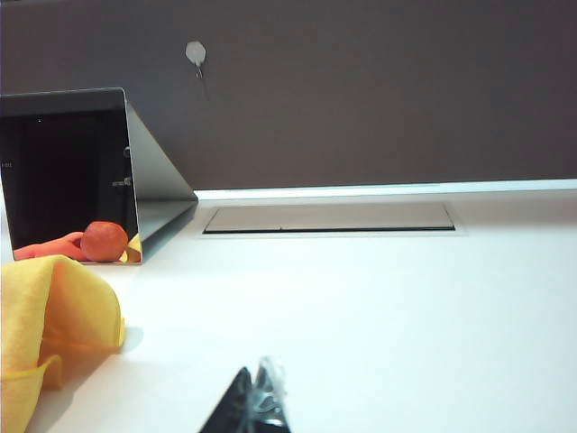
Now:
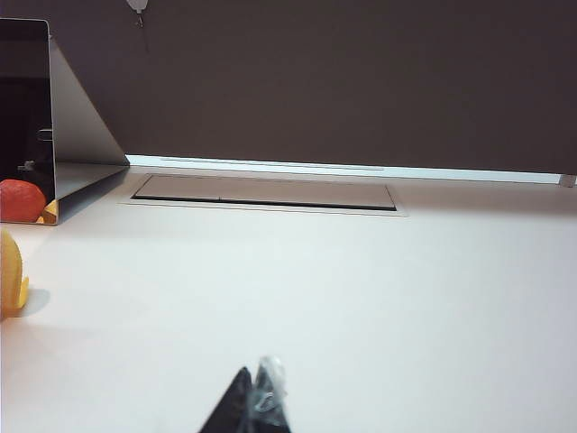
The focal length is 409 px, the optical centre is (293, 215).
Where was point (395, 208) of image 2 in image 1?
[454, 228]
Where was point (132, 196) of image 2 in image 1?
[203, 231]
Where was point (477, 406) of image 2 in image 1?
out of view
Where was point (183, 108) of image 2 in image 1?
[243, 145]
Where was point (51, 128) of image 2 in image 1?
[132, 176]
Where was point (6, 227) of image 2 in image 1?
[99, 269]
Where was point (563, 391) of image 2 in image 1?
out of view
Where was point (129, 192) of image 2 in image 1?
[200, 227]
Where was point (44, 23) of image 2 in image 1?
[121, 91]
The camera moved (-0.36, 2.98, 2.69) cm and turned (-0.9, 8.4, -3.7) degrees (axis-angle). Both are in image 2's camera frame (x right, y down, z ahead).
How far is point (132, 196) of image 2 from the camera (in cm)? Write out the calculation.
Same point in image 1: (203, 231)
Lens distortion: small
With the camera's turn undone = (203, 231) rotated by (0.9, -8.4, 3.7) degrees = (137, 217)
Shift in y = 217 - 196 = 21 px
Pixels from centre = 217 - 215 = 2 px
Depth = (focal length * move down - pixels from centre * move ahead) / shift = (409 * 2.98 - 2 * 2.69) / 21 = (1218.82 - 5.38) / 21 = 1213.44 / 21 = 57.8 cm
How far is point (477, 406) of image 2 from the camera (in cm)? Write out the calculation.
Same point in image 1: out of view, so can't triangulate
Depth: about 28.2 cm
